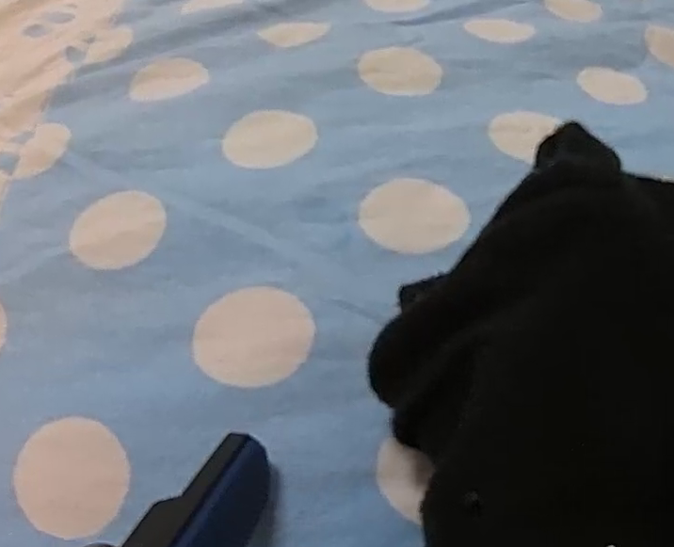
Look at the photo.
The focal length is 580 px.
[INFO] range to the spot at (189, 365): 14 cm.
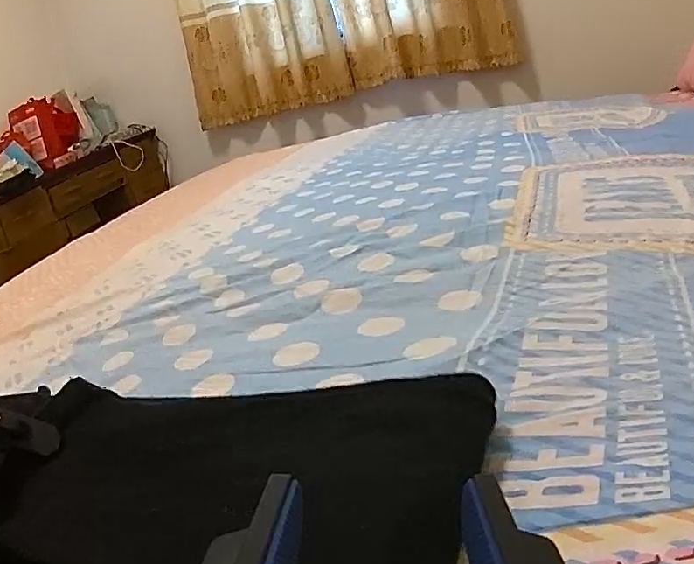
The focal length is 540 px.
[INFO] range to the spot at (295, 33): 229 cm.
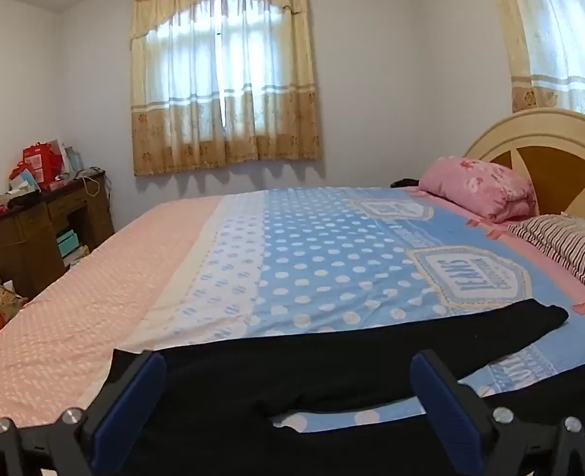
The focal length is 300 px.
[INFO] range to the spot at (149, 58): 192 cm.
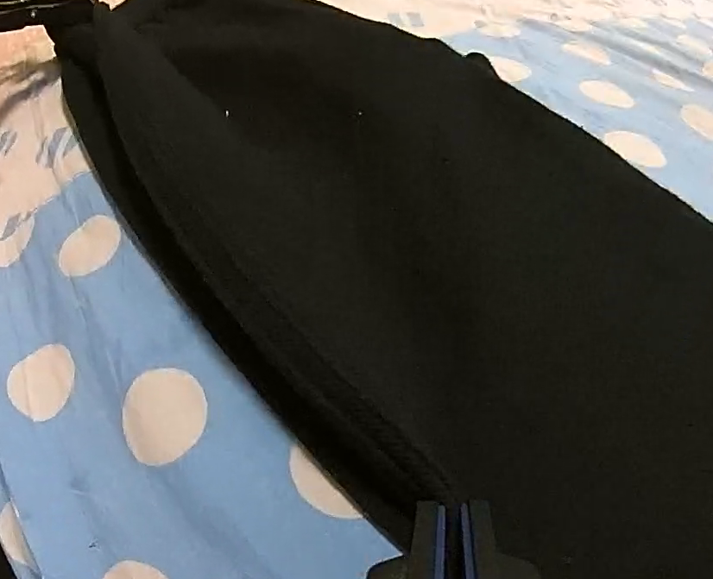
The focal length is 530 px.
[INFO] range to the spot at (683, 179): 20 cm.
